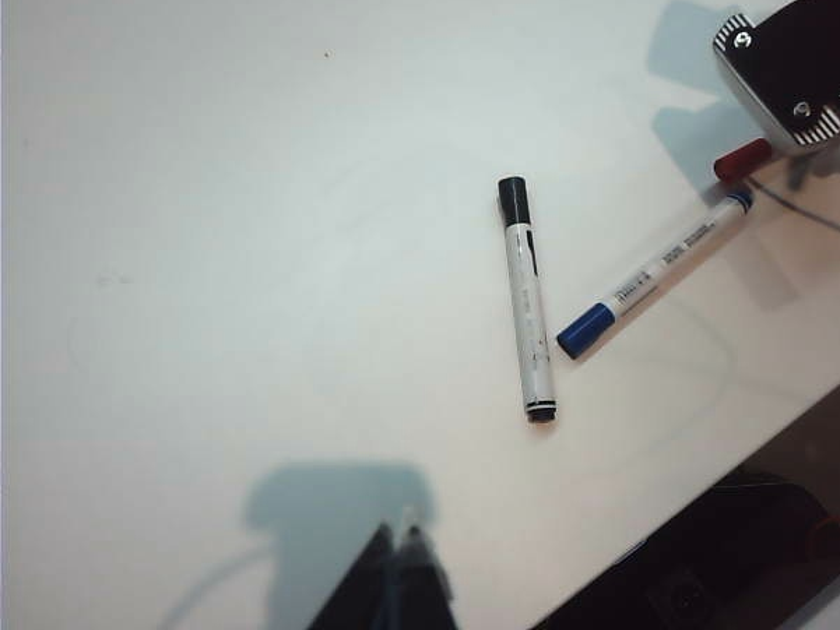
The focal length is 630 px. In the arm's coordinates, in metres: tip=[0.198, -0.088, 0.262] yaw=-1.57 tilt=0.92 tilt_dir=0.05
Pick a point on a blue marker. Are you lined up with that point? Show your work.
Blue marker: at (601, 316)
Where the gripper would land if lowered straight down: (463, 568)
Gap right in the picture ≈ 0.074 m
Gap up in the picture ≈ 0.129 m
Picture right, in the arm's axes = (cos(yaw), sin(yaw)) = (cos(-1.57), sin(-1.57)) = (0.001, -1.000)
Picture up, in the arm's axes = (-sin(yaw), cos(yaw)) = (1.000, 0.001)
Move = gap right × picture right + gap up × picture up = 0.074 × (0.001, -1.000) + 0.129 × (1.000, 0.001) = (0.129, -0.074) m
Target = tip + move = (0.198, -0.088) + (0.129, -0.074) = (0.327, -0.162) m
Distance to move = √(0.129² + (-0.074)²) = 0.149 m
Lined up (within 0.02 m)? 0.149 ≥ 0.02, so no
